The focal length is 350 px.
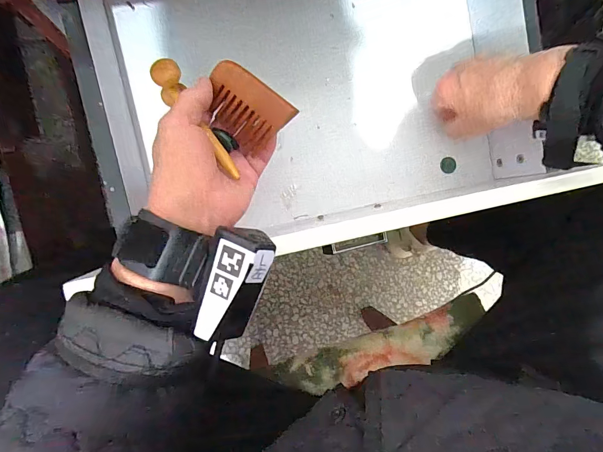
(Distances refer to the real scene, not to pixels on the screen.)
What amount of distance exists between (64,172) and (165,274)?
1.112 ft

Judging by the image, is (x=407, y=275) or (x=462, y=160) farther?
(x=407, y=275)

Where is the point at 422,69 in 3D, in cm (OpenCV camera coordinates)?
(14.6, -18.8, 41.5)

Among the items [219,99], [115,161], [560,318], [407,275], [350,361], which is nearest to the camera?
[219,99]

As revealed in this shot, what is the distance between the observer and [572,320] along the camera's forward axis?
1.120 ft

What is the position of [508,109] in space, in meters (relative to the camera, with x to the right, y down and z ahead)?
(0.174, -0.098, 0.289)

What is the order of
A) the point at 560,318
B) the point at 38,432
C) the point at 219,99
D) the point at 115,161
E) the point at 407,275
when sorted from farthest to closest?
1. the point at 407,275
2. the point at 560,318
3. the point at 115,161
4. the point at 219,99
5. the point at 38,432

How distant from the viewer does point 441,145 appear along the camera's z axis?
422 millimetres

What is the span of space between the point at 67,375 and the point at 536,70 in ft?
1.23

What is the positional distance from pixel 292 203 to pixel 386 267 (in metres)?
0.42

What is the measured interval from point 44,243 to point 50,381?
10.82 inches

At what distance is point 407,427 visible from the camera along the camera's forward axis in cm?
17.3

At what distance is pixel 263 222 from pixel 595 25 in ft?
2.10

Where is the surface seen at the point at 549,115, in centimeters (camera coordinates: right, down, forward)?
(19.1, -8.5, 26.5)

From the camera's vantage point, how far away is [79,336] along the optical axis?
192 mm

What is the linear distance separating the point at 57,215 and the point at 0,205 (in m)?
0.07

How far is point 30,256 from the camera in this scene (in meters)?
0.38

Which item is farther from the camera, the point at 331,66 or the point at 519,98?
the point at 331,66

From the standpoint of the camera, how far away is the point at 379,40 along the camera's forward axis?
1.329 ft

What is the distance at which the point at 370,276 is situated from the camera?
0.75m

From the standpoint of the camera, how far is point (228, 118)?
26.9 cm

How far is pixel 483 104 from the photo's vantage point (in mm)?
303

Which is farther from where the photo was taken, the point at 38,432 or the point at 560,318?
the point at 560,318
